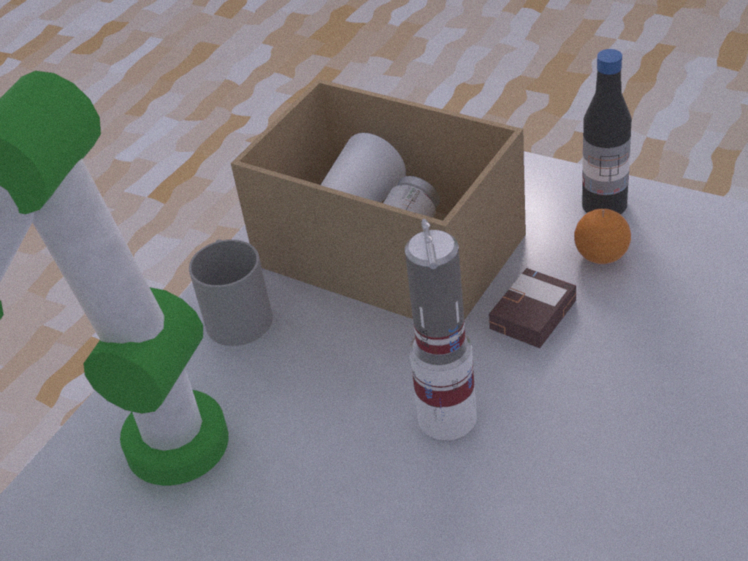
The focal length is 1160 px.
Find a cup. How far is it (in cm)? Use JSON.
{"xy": [367, 168], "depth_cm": 146.8}
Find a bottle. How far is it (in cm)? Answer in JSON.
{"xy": [606, 139], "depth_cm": 145.0}
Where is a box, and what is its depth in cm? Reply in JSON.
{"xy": [532, 307], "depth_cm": 138.9}
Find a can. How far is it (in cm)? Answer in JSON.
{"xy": [436, 294], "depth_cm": 115.3}
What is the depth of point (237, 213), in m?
2.795
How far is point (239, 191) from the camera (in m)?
1.453
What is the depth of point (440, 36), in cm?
329.0
